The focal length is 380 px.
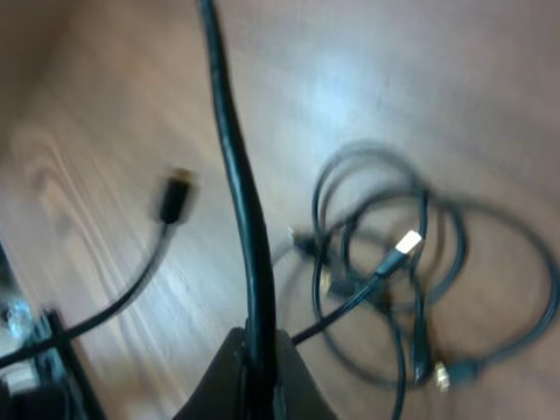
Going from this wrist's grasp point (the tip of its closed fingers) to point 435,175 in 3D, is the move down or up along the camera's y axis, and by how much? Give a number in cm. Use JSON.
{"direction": "up", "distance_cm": 6.4}

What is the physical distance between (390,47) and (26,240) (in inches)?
26.15

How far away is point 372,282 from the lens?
1.095ft

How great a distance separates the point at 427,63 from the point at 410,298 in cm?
20.5

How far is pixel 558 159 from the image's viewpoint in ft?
0.92

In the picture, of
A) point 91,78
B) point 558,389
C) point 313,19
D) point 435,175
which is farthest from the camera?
point 91,78

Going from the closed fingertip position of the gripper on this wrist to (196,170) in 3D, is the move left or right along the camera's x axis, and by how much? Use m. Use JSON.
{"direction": "left", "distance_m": 0.098}

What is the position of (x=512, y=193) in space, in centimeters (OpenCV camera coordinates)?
(17.6, -1.3, 29.3)

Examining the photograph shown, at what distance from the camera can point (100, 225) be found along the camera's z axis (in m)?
0.55

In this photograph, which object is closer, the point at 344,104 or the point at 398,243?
the point at 398,243

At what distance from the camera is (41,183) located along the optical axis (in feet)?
2.14

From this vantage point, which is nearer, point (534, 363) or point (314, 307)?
point (534, 363)

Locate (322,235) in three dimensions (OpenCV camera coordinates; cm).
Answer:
(4.0, 2.4, 36.5)

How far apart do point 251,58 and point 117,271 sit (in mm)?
332

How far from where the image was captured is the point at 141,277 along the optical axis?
48.5 centimetres

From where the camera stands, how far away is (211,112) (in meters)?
0.46

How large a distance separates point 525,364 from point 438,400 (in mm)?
68

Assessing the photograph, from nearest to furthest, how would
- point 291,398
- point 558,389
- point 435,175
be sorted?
point 291,398 < point 558,389 < point 435,175

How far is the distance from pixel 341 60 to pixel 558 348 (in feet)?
0.99

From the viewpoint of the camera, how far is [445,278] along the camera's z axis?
1.007 feet

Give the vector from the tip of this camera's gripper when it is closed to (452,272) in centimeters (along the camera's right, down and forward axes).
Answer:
(14.0, 1.5, 21.0)

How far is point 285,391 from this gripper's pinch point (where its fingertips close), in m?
0.03

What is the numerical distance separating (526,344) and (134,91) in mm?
549

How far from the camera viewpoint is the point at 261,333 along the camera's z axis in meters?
0.08

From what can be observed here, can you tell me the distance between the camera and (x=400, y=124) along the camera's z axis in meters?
0.34

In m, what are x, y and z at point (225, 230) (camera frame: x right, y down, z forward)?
(-0.061, 0.023, 0.426)

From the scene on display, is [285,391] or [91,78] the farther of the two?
[91,78]
